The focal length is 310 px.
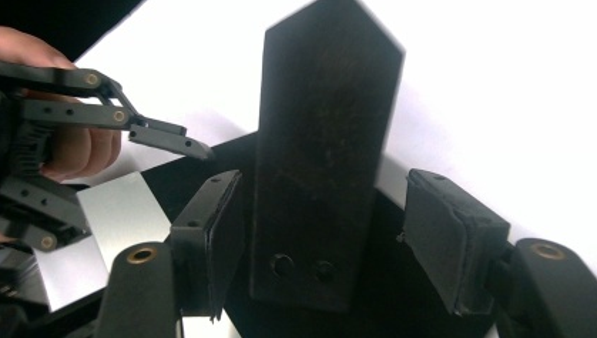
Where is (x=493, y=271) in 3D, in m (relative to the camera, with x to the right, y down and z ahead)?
(0.042, 0.022, 0.065)

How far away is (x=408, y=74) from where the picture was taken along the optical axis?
0.716ft

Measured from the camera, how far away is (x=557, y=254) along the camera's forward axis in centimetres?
6.0

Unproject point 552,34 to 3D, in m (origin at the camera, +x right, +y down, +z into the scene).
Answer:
(0.161, -0.085, 0.195)

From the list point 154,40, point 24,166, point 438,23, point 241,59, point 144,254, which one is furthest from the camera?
point 154,40

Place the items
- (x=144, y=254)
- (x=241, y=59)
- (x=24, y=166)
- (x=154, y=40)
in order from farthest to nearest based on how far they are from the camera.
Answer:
1. (x=154, y=40)
2. (x=241, y=59)
3. (x=24, y=166)
4. (x=144, y=254)

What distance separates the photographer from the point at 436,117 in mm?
198

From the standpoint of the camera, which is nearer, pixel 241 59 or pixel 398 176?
pixel 398 176

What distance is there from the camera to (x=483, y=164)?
0.176 m

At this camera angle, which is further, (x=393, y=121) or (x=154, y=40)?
(x=154, y=40)

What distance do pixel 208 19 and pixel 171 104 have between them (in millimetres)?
110

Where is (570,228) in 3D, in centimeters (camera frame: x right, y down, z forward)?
(13.3, 2.9, 15.1)

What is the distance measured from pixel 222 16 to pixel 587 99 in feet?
1.014

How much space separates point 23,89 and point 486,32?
0.931 feet

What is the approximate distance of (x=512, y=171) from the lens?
170 millimetres

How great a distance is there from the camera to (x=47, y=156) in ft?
0.574

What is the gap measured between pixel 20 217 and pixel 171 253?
14.0 cm

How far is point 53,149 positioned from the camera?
0.178 meters

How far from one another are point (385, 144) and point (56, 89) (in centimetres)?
19.0

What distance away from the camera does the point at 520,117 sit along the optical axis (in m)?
0.180

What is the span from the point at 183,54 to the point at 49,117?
19.3 centimetres

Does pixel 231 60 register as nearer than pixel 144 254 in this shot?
No

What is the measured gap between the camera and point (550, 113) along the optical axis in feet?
0.577
